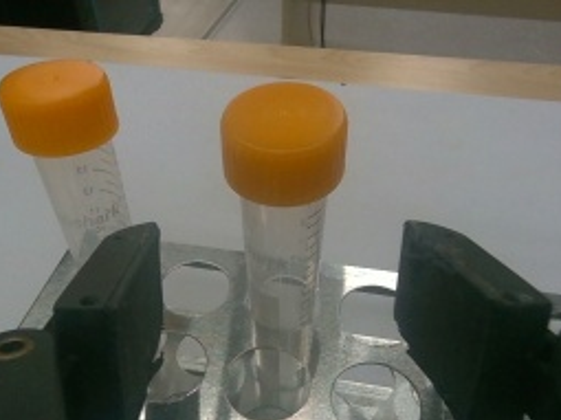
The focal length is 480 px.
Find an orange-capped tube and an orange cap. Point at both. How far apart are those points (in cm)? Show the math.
Orange-capped tube: at (282, 122), depth ≈ 7.6 cm
Orange cap: at (53, 93), depth ≈ 8.7 cm
Gap in the image plane ≈ 4.2 cm
Depth gap = 8.7 - 7.6 = 1.1 cm
Distance = √(gap in the image plane² + depth gap²) = √(4.2² + 1.1²) = 4.3 cm
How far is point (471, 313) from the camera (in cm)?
7.5
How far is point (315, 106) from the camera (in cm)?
7.8
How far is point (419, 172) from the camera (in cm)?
27.2
